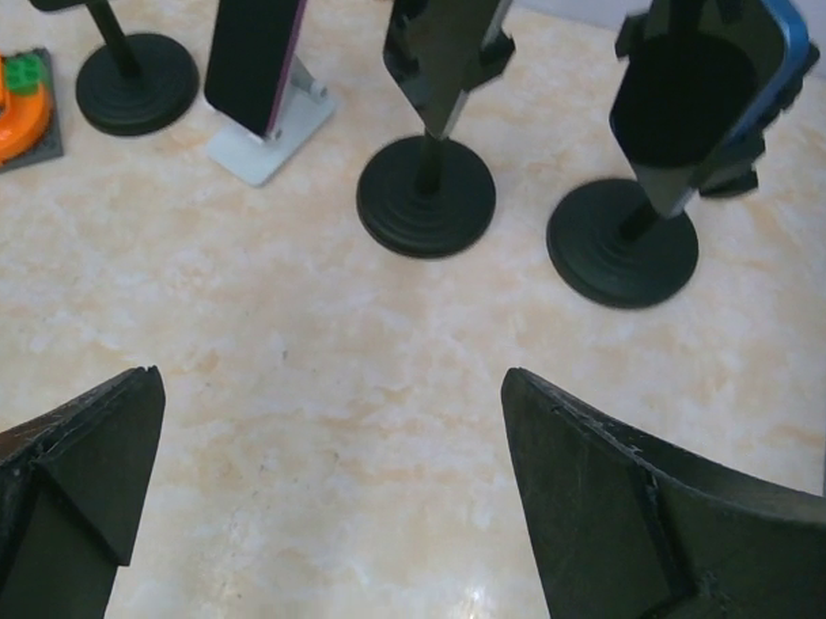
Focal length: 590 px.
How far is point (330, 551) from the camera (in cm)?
38.7
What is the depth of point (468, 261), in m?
0.465
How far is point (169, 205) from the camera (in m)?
0.494
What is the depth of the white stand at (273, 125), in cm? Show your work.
Physical span ≈ 10.9 cm
Opposite edges: (229, 170), (317, 82)
Span in pixels = √((317 − 229)² + (170 − 82)²) = 124 px
Distance = focal length × physical span / span in pixels = 590 × 10.9 / 124 = 51.9 cm
